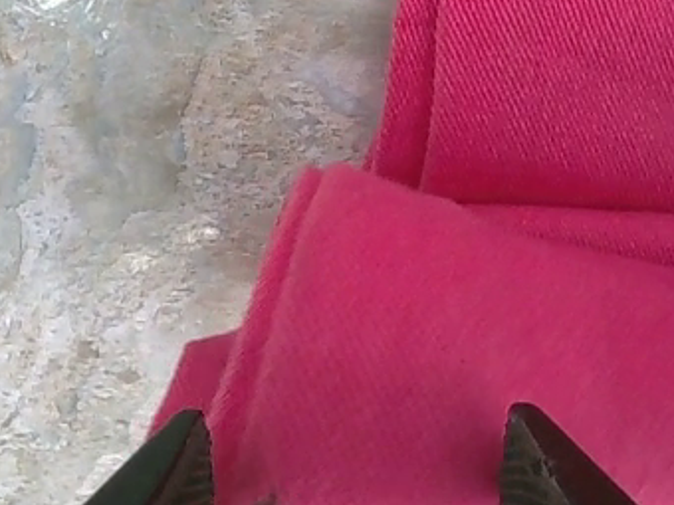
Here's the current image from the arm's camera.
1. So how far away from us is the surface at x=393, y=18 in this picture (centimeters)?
Looks like 17.9 cm.
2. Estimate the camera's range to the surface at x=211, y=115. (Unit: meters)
It's 0.188 m away.
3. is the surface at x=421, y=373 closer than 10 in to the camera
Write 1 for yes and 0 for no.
1
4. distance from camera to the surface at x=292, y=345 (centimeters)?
Roughly 10.9 cm from the viewpoint.
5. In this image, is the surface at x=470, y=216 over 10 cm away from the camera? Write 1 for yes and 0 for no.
1
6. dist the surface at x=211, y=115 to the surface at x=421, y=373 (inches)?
The distance is about 4.0 in.
